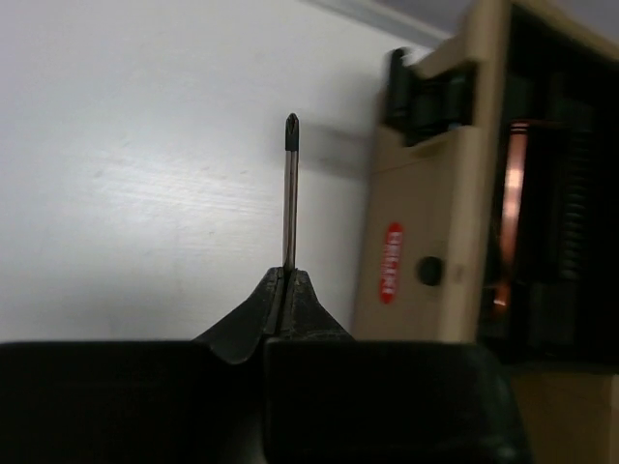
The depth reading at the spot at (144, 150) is 0.344 m.
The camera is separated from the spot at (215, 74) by 0.370 m.
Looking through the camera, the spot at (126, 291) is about 0.338 m away.
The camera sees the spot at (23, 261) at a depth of 0.307 m.
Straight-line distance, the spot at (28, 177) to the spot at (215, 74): 0.188 m.
